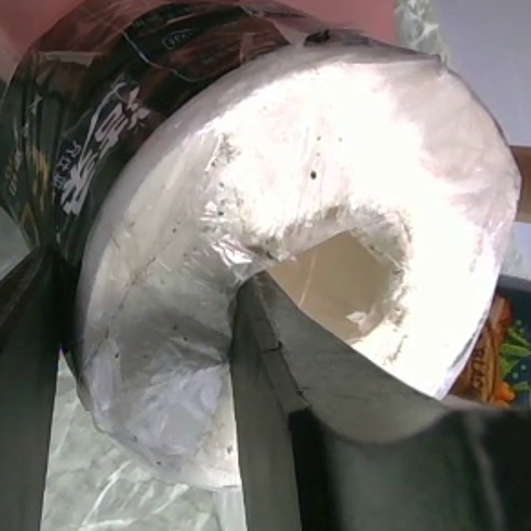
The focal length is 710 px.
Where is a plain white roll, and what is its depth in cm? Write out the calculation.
Pixel: (360, 140)
Opposite edges: (77, 344), (512, 157)
Apparent size = √((512 − 77)² + (344 − 157)²) = 473 px
Actual size ≈ 9.4 cm
Distance = focal length × actual size ÷ apparent size = 710 × 9.4 ÷ 473 = 14.1 cm
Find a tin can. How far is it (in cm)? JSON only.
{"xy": [522, 364], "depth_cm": 33.2}
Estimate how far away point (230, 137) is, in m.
0.119
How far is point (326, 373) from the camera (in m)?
0.084
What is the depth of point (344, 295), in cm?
14.8
